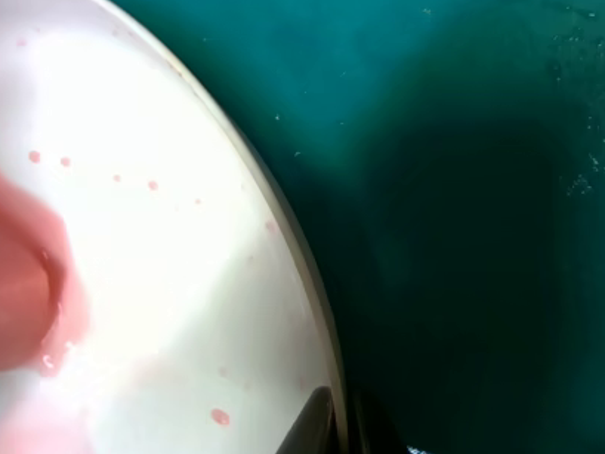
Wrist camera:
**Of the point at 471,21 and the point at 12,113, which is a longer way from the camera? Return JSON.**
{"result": "point at 12,113"}

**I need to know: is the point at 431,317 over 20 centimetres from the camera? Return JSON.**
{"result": false}

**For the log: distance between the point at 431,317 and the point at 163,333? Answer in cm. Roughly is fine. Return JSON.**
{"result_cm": 6}

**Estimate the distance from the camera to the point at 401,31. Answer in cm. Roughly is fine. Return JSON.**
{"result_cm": 9}

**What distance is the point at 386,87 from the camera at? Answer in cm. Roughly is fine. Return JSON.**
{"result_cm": 9}

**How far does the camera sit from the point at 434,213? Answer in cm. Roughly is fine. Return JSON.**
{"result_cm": 9}

